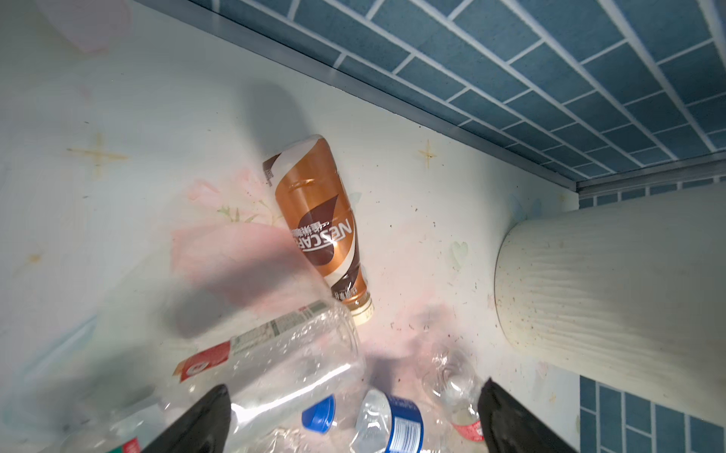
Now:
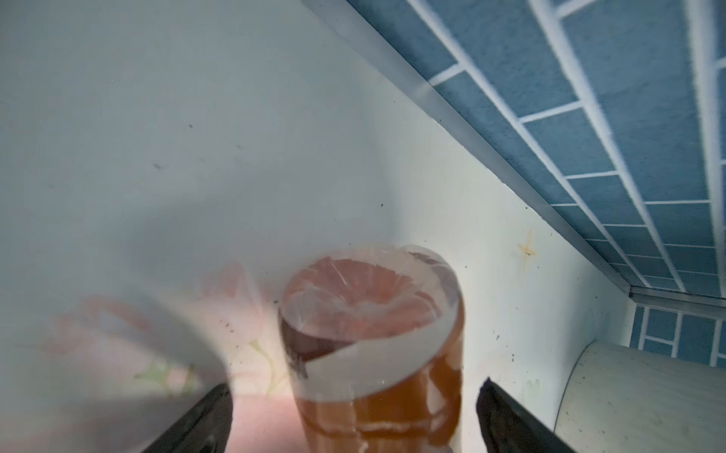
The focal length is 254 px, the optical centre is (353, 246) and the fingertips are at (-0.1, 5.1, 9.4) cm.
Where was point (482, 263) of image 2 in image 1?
[390, 163]
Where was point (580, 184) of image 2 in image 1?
[459, 103]
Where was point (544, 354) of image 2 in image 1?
[467, 224]
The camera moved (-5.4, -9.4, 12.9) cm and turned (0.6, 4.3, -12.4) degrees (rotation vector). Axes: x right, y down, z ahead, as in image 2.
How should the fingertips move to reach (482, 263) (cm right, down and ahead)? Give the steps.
Match in image 1: (390, 163)
Lens distortion: small
With the camera's turn undone = (390, 163) rotated by (-0.6, -4.3, 12.4) degrees = (387, 174)
Parallax in x = 387 - 482 = -95 px
Pixels from centre = 387 - 353 = 34 px
Depth = (focal length · move right - pixels from centre · move ahead) / parallax = (254 · (-5.4) - 34 · 12.9) / (-95) = (-1371.6 - 438.6) / (-95) = -1810.2 / (-95) = 19.1 cm
Right of the camera = (x - centre x) · depth / focal length = (482 - 353) · 19.1 / 254 = 9.7 cm
Down from the camera = (y - centre y) · depth / focal length = (263 - 246) · 19.1 / 254 = 1.3 cm
Offset = (right, down, depth) - fingertips = (9.7, 1.3, 19.1) - (-0.1, 5.1, 9.4) = (9.8, -3.8, 9.7) cm
Is that point where the fingertips would close? no
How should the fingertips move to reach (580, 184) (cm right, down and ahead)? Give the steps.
Match in image 1: (459, 103)
Lens distortion: small
With the camera's turn undone = (459, 103) rotated by (-0.6, -4.3, 12.4) degrees = (463, 134)
Parallax in x = 463 - 580 = -117 px
Pixels from centre = 463 - 353 = 110 px
Depth = (focal length · move right - pixels from centre · move ahead) / parallax = (254 · (-5.4) - 110 · 12.9) / (-117) = (-1371.6 - 1419) / (-117) = -2790.6 / (-117) = 23.9 cm
Right of the camera ≈ 21.4 cm
Down from the camera ≈ -5.5 cm
Offset = (right, down, depth) - fingertips = (21.4, -5.5, 23.9) - (-0.1, 5.1, 9.4) = (21.5, -10.6, 14.5) cm
Is that point where the fingertips would close? no
